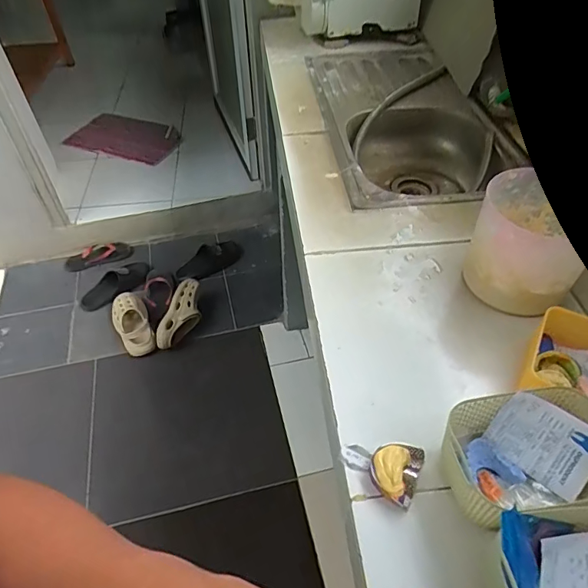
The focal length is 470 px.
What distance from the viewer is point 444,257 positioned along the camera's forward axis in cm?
77.8

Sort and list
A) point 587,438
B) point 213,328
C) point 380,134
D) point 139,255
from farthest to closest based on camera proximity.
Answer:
point 139,255
point 213,328
point 380,134
point 587,438

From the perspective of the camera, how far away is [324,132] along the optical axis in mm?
1076

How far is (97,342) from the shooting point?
1731 millimetres

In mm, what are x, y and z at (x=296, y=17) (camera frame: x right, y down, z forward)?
(8, -868, 1467)

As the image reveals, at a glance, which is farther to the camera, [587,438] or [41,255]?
[41,255]

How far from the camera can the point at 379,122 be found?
1.145 m

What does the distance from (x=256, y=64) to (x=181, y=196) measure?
0.654 m

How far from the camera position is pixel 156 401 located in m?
1.650

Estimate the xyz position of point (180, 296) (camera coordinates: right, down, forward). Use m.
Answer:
(-0.419, 0.010, 1.719)

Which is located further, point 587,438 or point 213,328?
point 213,328

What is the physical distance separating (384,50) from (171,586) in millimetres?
1520

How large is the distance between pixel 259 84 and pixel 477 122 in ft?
3.549

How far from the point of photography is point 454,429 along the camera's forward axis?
51.9 cm

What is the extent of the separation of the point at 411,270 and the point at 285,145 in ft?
1.508

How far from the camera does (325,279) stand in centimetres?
74.7

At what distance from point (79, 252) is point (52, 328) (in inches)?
16.73

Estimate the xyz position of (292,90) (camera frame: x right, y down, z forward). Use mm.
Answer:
(-5, -523, 1205)

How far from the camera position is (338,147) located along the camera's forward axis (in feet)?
3.395

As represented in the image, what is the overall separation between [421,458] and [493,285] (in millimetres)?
273

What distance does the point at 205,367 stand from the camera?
1.692 metres

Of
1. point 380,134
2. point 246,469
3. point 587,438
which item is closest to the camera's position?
point 587,438

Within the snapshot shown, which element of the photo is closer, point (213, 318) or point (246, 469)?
point (246, 469)
